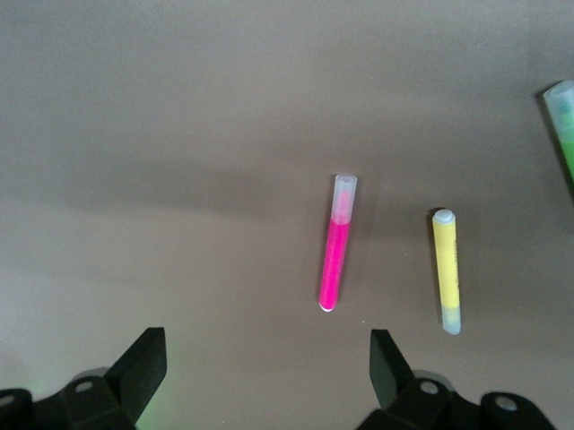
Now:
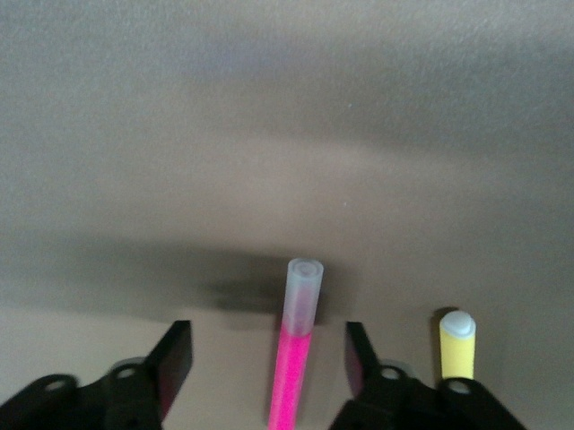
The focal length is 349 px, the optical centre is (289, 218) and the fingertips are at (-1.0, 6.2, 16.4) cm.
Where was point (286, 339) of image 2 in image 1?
[334, 227]
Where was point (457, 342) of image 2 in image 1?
[444, 227]
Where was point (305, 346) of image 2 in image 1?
[346, 231]
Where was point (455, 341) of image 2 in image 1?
[442, 227]
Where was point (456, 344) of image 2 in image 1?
[444, 229]
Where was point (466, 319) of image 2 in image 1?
[449, 212]
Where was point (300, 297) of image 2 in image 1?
[344, 198]
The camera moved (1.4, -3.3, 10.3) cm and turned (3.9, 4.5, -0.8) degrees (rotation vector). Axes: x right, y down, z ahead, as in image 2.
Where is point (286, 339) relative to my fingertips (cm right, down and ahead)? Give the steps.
Match in image 1: (334, 227)
Lens distortion: small
Without the rotation = (334, 227) rotated by (-3.9, -4.5, 0.8) degrees = (306, 251)
Parallax in y = 251 − 339 = -88 px
Pixels from centre = 251 − 218 = 33 px
Depth = (focal length × move down − pixels from centre × move ahead) / parallax = (349 × (-3.3) − 33 × 10.3) / (-88) = (-1151.7 − 339.9) / (-88) = -1491.6 / (-88) = 16.9 cm
Right of the camera = (x − centre x) × depth / focal length = (286 − 289) × 16.9 / 349 = -0.1 cm
Down from the camera = (y − centre y) × depth / focal length = (339 − 218) × 16.9 / 349 = 5.9 cm
From the fingertips = (right, down, depth) − fingertips = (-0.1, 5.9, 16.9) − (-1.0, 6.2, 16.4) = (0.9, -0.3, 0.5) cm
Between the fingers? maybe
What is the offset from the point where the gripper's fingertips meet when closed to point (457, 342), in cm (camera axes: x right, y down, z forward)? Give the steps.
Match in image 1: (444, 227)
Lens distortion: small
Without the rotation = (444, 227) rotated by (-3.9, -4.5, 0.8) degrees = (412, 252)
Parallax in y = 252 − 342 = -90 px
Pixels from centre = 252 − 218 = 34 px
Depth = (focal length × move down − pixels from centre × move ahead) / parallax = (349 × (-3.3) − 34 × 10.3) / (-90) = (-1151.7 − 350.2) / (-90) = -1501.9 / (-90) = 16.7 cm
Right of the camera ≈ 8.2 cm
Down from the camera ≈ 6.0 cm
From the fingertips = (right, down, depth) − fingertips = (8.2, 6.0, 16.7) − (-1.0, 6.2, 16.4) = (9.2, -0.2, 0.3) cm
Between the fingers? no
